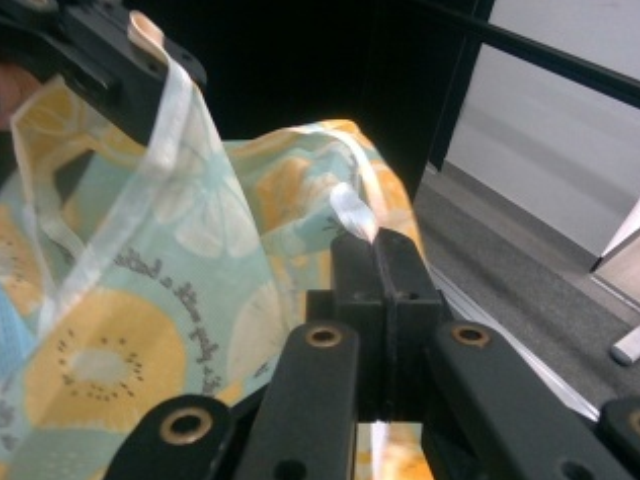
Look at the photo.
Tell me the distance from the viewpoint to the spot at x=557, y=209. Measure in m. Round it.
1.6m
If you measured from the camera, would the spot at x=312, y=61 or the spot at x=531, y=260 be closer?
the spot at x=312, y=61
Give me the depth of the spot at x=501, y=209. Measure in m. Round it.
1.8m
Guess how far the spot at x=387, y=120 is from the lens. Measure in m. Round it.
1.5m
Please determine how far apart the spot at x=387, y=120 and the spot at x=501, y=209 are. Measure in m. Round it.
0.7m
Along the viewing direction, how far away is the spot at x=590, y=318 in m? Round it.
1.4m
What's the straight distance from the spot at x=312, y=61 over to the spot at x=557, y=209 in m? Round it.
1.1m
